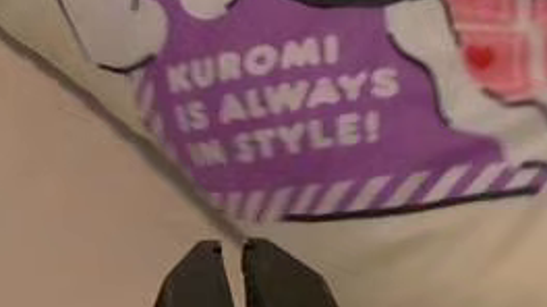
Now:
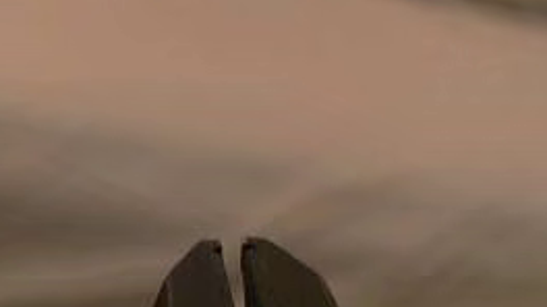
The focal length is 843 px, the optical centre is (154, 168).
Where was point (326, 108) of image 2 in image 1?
out of view
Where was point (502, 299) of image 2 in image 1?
out of view
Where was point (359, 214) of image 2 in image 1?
out of view
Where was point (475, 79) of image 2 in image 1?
out of view
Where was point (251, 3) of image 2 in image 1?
out of view
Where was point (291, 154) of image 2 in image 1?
out of view
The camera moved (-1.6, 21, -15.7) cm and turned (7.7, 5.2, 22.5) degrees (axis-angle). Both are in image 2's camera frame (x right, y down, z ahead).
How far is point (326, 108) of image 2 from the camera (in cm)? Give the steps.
Match in image 1: out of view, so can't triangulate
Depth ≈ 36.1 cm
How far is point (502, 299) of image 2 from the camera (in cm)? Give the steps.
Match in image 1: out of view, so can't triangulate
Depth ≈ 37.3 cm
